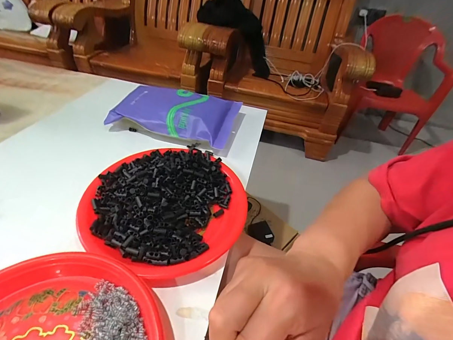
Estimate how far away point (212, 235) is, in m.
0.376
